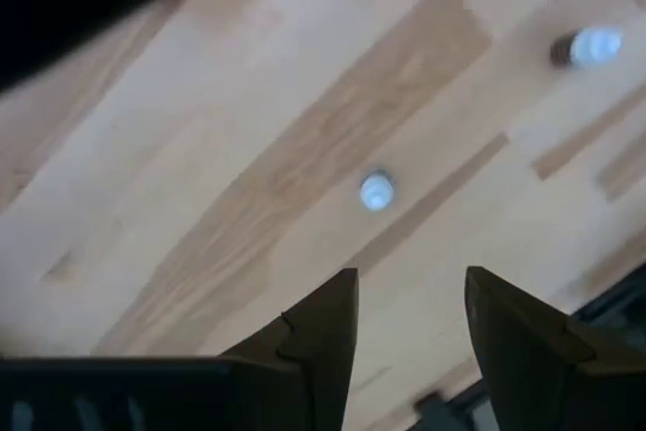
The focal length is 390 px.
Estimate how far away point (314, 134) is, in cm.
24.4
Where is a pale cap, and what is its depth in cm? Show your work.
Location: (375, 189)
Endpoints: (359, 190), (394, 190)
Size in pixels = 394 − 359 = 35 px
Real size ≈ 2.2 cm
Depth = focal length × real size / size in pixels = 390 × 2.2 / 35 = 24.5 cm
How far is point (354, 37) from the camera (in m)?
0.226
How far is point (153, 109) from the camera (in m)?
0.238
